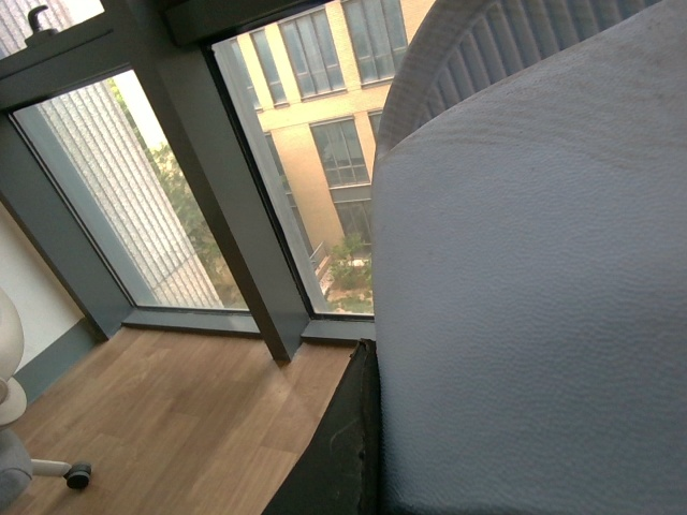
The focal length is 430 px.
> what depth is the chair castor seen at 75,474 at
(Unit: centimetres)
101.4 centimetres
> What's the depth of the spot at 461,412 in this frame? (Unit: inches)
2.6 inches
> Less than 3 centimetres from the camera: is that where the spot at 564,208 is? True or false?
false
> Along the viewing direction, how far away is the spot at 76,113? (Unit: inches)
50.0 inches
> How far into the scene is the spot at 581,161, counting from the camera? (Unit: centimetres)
6.5 centimetres
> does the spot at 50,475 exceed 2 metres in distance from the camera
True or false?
false
